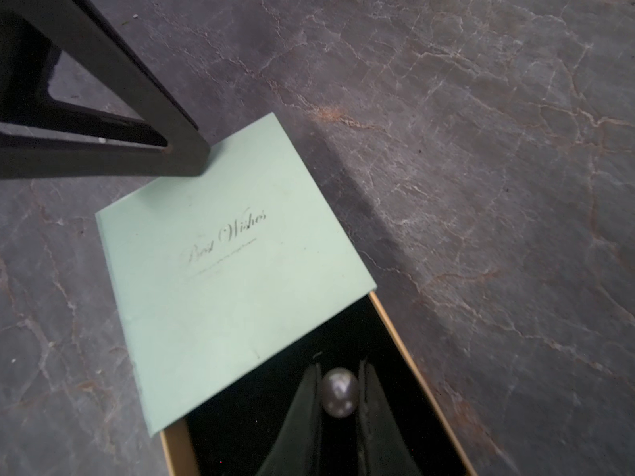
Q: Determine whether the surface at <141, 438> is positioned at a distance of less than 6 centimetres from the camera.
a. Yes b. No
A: b. No
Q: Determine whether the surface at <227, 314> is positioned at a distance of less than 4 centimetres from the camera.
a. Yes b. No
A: b. No
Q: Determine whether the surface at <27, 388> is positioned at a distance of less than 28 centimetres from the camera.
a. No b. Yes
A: b. Yes
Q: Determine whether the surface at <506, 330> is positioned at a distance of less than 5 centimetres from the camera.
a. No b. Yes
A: a. No
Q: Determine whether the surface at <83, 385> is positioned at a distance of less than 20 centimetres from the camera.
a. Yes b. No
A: a. Yes
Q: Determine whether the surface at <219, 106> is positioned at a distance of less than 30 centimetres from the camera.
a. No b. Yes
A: b. Yes
